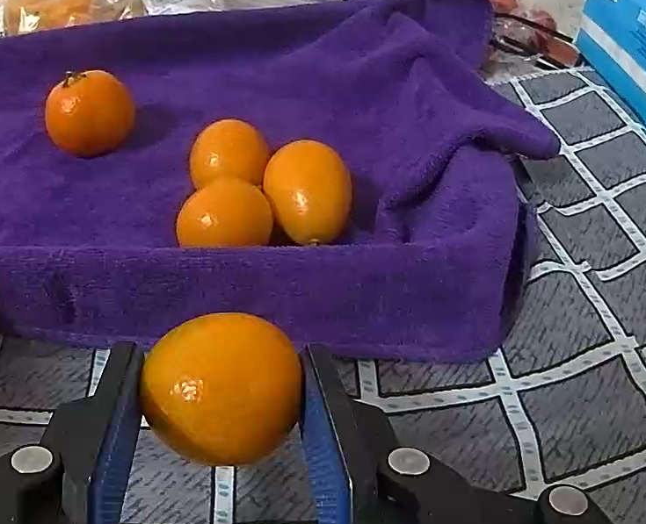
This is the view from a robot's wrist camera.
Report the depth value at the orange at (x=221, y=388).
96mm.
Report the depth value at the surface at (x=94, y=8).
323mm.
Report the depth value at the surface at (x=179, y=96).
278mm.
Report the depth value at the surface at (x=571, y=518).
66mm.
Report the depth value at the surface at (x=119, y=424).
83mm.
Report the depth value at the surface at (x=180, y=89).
284mm.
